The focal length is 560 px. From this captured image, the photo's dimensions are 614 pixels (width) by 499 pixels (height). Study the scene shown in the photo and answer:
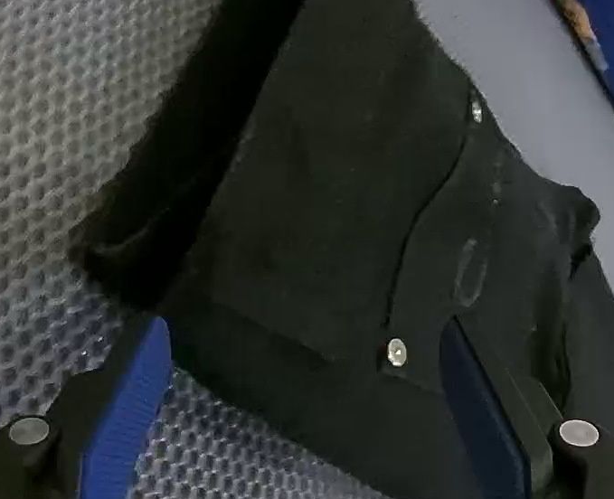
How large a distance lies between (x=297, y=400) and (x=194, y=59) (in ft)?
0.380

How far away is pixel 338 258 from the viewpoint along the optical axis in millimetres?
166

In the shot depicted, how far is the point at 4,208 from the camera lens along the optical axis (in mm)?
132

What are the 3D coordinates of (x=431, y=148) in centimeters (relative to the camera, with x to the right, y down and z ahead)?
(4.8, -3.8, 20.5)

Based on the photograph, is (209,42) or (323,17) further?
(209,42)

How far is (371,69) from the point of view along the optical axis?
0.171 meters

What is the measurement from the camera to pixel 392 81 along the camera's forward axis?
18.0 cm

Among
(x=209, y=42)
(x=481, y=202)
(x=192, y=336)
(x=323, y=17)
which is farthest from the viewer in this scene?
(x=481, y=202)

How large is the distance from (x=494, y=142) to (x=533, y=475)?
0.655ft

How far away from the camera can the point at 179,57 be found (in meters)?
0.177

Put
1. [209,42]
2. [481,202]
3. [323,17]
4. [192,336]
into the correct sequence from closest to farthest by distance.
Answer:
[192,336] < [323,17] < [209,42] < [481,202]

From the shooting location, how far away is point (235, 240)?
0.433 ft

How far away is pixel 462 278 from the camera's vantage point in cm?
23.3

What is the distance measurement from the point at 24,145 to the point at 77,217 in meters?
0.025

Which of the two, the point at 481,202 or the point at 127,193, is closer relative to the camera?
the point at 127,193

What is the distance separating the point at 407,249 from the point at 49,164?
12.6 cm

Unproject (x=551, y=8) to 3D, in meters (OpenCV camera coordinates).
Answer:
(0.244, -0.231, 0.471)

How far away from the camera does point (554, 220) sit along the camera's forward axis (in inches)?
12.46

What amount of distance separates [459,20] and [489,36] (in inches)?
1.64

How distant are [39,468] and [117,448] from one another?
1.5cm

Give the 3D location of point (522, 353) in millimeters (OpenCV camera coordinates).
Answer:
(116, 59, 283)

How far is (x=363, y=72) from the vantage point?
168 millimetres
